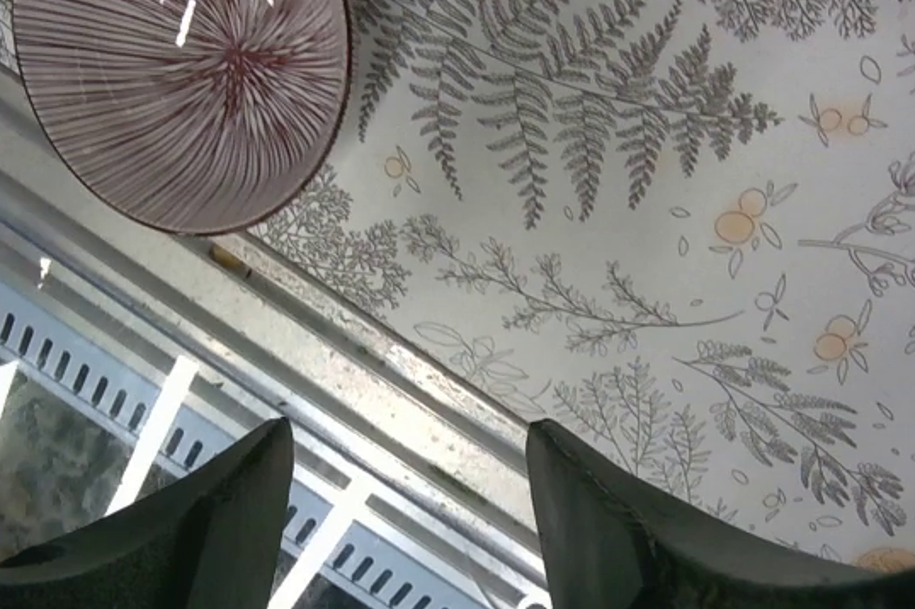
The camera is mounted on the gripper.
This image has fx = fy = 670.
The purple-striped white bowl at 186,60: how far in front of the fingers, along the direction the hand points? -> Around 15.5 cm to go.
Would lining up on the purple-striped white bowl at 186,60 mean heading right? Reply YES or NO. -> NO
